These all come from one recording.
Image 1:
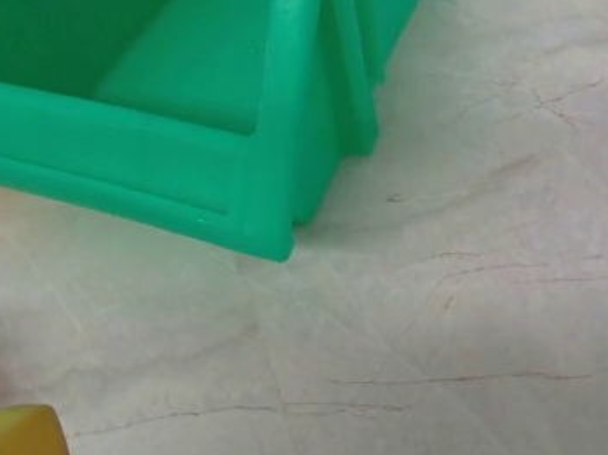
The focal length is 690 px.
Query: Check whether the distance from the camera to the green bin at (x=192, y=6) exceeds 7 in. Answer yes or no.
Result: yes
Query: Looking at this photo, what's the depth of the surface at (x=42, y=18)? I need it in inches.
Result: Roughly 8.8 in.
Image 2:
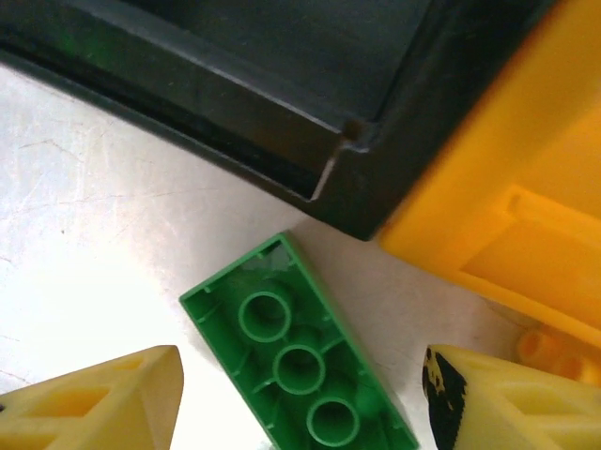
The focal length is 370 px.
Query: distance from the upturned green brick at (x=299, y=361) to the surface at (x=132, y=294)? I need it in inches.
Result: The distance is about 2.3 in.
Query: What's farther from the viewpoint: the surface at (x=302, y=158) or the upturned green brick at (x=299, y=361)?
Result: The upturned green brick at (x=299, y=361) is further away.
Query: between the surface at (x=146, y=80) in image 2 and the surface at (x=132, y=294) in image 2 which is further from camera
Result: I'd go with the surface at (x=132, y=294) in image 2.
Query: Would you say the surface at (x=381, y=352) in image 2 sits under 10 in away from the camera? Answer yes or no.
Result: yes
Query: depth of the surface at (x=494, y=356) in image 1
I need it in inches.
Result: Approximately 6.7 in.
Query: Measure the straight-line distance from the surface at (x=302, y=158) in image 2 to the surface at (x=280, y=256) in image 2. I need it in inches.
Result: That's roughly 1.3 in.
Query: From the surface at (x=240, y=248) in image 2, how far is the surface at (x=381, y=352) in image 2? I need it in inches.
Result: It's about 2.1 in.
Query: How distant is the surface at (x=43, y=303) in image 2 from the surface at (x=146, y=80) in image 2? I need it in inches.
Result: ~3.5 in
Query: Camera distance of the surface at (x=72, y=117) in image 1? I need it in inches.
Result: It's roughly 7.4 in from the lens.
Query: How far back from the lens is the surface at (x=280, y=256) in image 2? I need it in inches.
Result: It's roughly 3.8 in from the lens.
